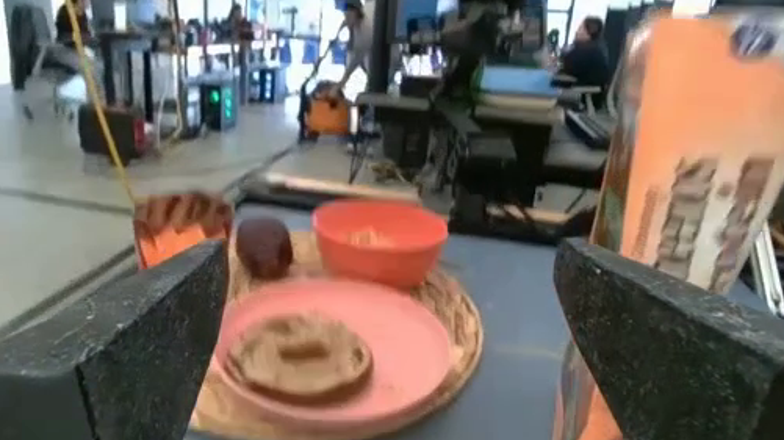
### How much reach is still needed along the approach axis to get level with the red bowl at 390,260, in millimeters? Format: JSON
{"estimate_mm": 352}

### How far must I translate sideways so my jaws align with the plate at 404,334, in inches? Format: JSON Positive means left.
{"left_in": -1.5}

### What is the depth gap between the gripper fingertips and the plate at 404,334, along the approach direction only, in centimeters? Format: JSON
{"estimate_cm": 29.2}

